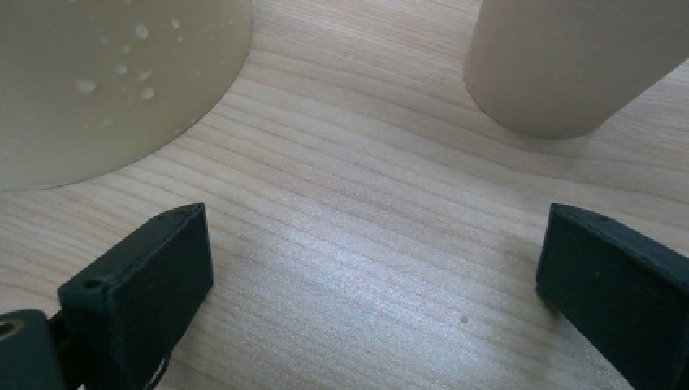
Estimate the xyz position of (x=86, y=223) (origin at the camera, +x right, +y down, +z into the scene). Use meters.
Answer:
(-0.080, 0.009, 0.110)

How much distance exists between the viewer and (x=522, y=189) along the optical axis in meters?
0.114

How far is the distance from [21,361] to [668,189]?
0.164 m

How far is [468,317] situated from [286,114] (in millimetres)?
88

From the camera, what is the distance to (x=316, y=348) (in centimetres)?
9.4

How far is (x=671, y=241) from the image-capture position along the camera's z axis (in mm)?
106

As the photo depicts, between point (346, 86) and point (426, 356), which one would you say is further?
point (346, 86)

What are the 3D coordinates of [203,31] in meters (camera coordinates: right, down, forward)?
(-0.043, -0.051, 0.109)

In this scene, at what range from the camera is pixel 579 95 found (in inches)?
3.89

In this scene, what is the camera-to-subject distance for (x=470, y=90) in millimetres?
130

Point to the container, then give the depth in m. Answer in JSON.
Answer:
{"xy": [114, 80], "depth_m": 0.093}

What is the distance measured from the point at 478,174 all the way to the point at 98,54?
0.368ft

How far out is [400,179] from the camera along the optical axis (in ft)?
0.379

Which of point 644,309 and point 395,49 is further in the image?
point 395,49

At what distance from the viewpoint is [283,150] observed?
0.120 metres

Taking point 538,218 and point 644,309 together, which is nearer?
point 644,309

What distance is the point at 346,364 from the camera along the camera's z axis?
0.092m

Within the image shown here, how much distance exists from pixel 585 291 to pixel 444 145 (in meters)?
0.063
